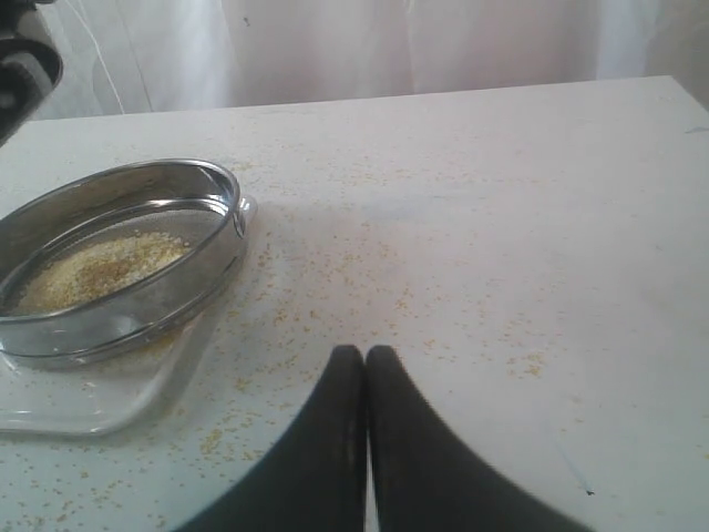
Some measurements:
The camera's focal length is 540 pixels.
### How far from the camera would you say the spot at 700,480 is in inches?
10

### How far from the camera would you say the sieve seen at 144,177 is in inches?
20

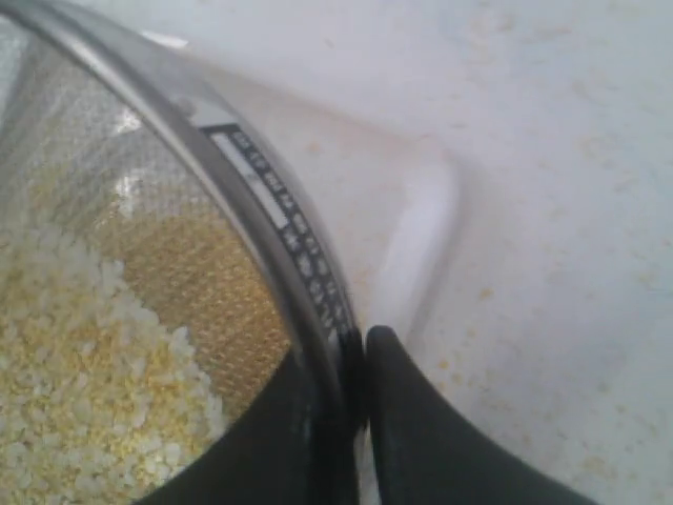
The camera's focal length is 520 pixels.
### How far from the camera would you say the spot at 534,124 is in inches?
8

### How far from the camera would you say the spot at 633,443 is in inches?
8

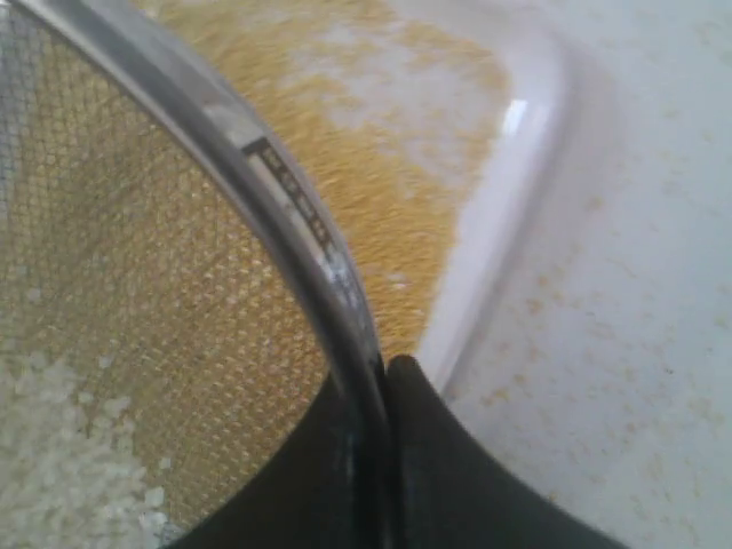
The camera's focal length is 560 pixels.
### How far from the camera would you say the tray floor seen at 378,195 is in inches?
7

### How far from the camera would you say the spot at 587,77 is in inches?
7

